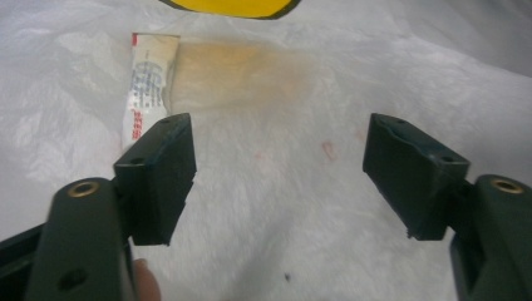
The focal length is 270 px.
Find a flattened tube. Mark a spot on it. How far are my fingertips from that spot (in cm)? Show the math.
Where the fingertips would meet: pixel (278, 138), depth ≈ 10.8 cm
Flattened tube: pixel (148, 84), depth ≈ 15.8 cm
Forward = object depth − fingertip depth = 15.8 − 10.8 = 5.0 cm
Right of the fingertips ≈ -7.3 cm
Down from the fingertips ≈ -3.4 cm
Total distance = √(forward² + right² + down²) = √(5.0² + (-7.3)² + (-3.4)²) = 9.5 cm
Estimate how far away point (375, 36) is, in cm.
25.0
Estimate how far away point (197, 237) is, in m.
0.13
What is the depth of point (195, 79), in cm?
18.2
